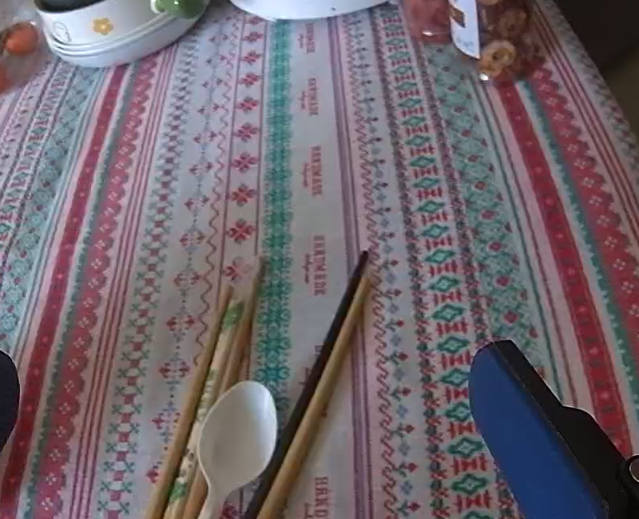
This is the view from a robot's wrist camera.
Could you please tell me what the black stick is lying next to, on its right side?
The black stick is lying next to a light brown stick.
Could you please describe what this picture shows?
A table with a colourful patterned cloth holds a white spoon, several chopstick-like sticks, some dishes and a clear container of ring-shaped food, with parts of a gripper visible at the edges.
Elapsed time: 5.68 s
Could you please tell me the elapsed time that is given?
The elapsed time given is 5.68 s.
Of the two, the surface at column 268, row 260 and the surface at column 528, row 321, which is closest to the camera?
the surface at column 528, row 321
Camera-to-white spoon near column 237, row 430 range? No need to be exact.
roughly 11 inches
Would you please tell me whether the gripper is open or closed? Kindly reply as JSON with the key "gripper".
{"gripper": "open"}
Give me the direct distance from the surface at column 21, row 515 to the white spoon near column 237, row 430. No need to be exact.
roughly 5 inches
